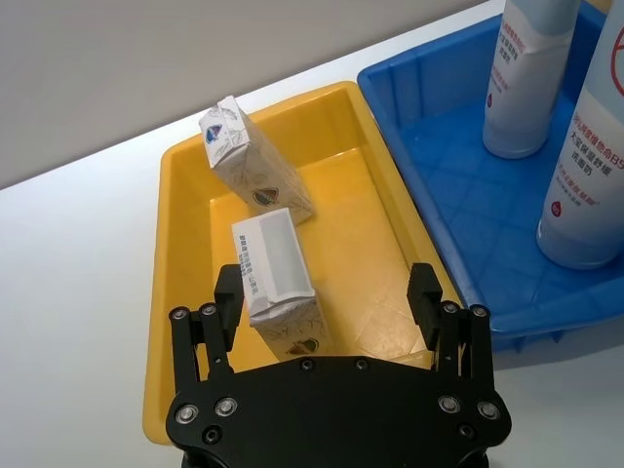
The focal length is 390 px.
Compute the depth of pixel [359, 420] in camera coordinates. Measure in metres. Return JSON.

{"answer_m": 0.099}

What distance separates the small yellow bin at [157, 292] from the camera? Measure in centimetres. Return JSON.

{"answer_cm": 26.5}

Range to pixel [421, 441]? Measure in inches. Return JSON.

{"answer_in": 3.7}

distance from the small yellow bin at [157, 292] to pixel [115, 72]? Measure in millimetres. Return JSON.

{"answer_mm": 290}

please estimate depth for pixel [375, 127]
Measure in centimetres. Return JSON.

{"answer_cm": 29.2}

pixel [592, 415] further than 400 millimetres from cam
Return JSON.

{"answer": false}

